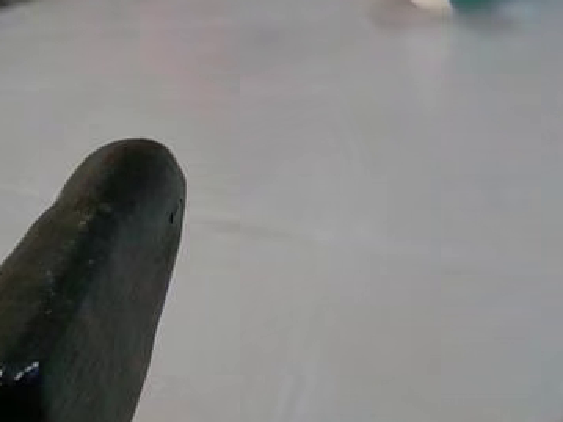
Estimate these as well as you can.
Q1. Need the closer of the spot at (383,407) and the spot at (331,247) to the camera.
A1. spot at (383,407)

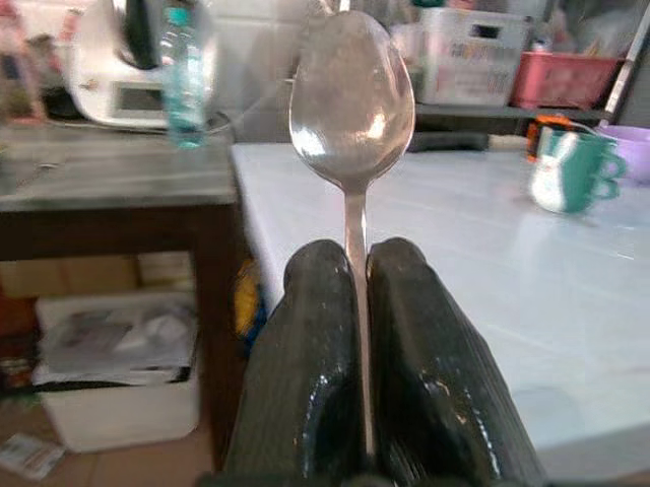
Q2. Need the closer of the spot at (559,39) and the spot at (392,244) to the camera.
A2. spot at (392,244)

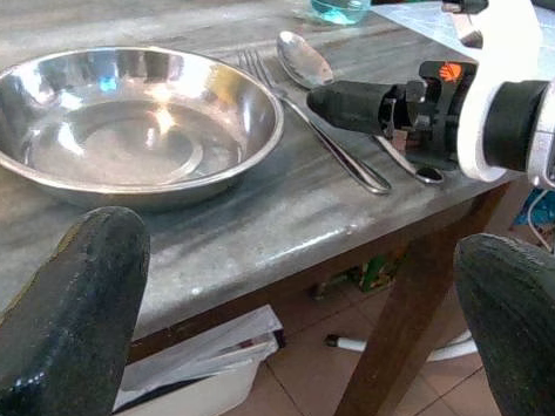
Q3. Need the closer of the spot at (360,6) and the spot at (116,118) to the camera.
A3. spot at (116,118)

